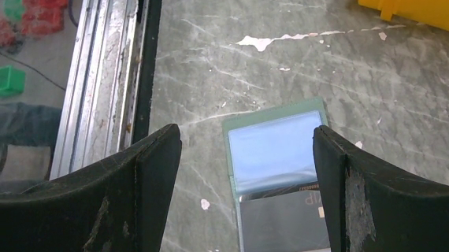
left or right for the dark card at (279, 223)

right

